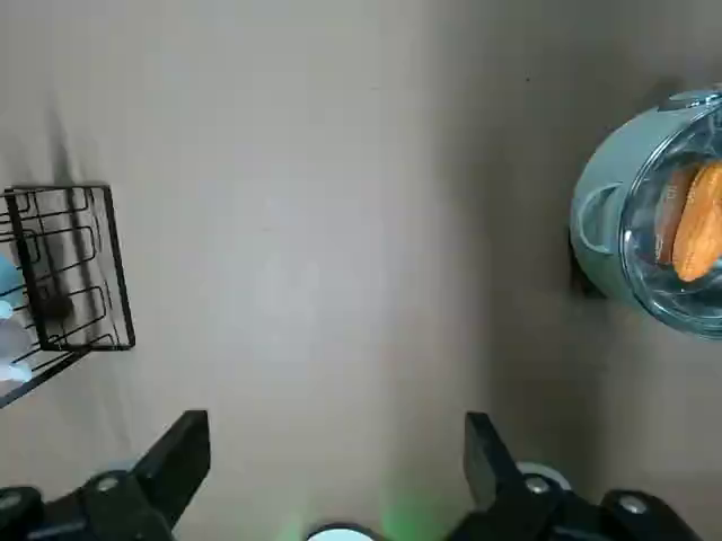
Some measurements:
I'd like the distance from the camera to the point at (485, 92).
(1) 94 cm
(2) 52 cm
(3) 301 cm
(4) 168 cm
2
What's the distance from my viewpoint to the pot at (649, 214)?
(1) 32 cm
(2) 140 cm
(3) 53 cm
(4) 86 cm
3
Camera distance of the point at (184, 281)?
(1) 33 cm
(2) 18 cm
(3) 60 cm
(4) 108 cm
3
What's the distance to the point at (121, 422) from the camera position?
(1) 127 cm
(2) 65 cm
2
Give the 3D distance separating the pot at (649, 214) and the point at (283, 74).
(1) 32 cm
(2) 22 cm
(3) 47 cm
3
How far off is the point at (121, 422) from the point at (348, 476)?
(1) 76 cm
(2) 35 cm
2
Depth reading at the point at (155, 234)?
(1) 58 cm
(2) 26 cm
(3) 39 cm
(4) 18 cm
1
